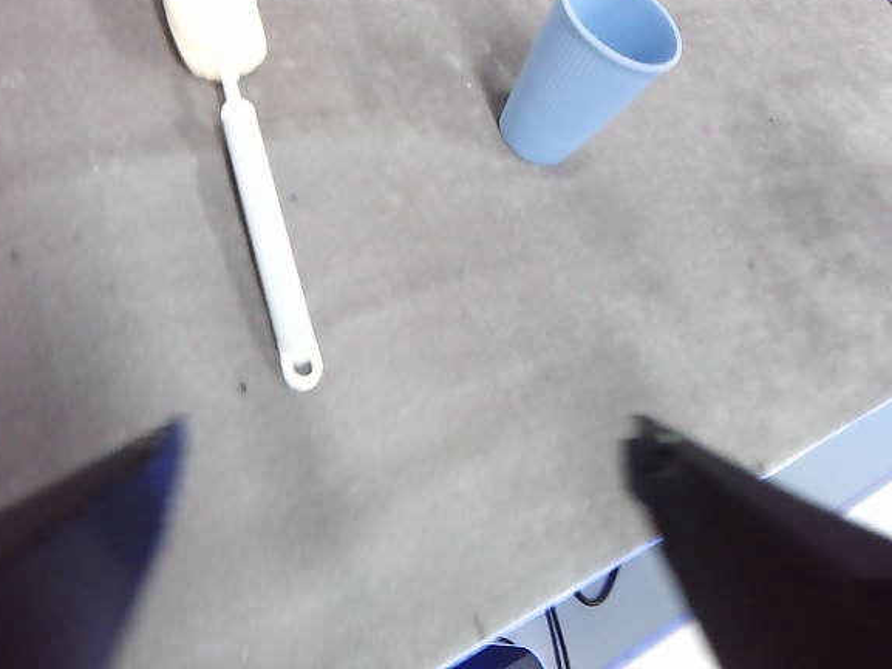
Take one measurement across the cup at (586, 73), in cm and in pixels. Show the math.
Physical span ≈ 7.0 cm
Opposite edges: (532, 48), (634, 96)
Apparent span = √((634 - 532)² + (96 - 48)²) = 113 px
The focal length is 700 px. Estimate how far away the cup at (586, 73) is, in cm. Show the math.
Distance from the camera = focal length × physical span / apparent span = 700 × 7.0 / 113 = 43.4 cm
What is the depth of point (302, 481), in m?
0.331
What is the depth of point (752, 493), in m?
0.100
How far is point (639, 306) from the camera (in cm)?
46.5
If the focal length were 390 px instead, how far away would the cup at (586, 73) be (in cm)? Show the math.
Distance from the camera = focal length × physical span / apparent span = 390 × 7.0 / 113 = 24.2 cm
